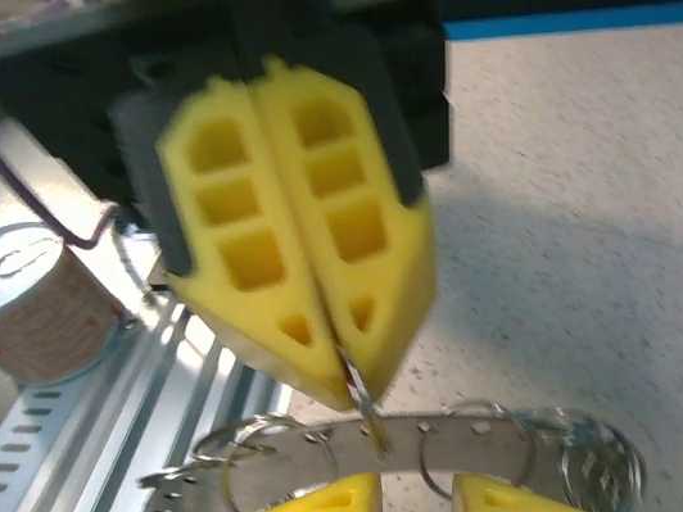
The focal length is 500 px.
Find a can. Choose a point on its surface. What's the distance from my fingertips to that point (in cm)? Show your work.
Where the fingertips would meet: pixel (417, 499), depth ≈ 9.3 cm
Can: pixel (58, 317), depth ≈ 27.1 cm
Forward = object depth - fingertip depth = 27.1 - 9.3 = 17.8 cm
Right of the fingertips ≈ -19.3 cm
Down from the fingertips ≈ -3.2 cm
Total distance = √(forward² + right² + down²) = √(17.8² + (-19.3)² + (-3.2)²) = 26.4 cm
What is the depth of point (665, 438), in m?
0.24
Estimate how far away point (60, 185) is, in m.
0.44
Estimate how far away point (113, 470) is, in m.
0.26
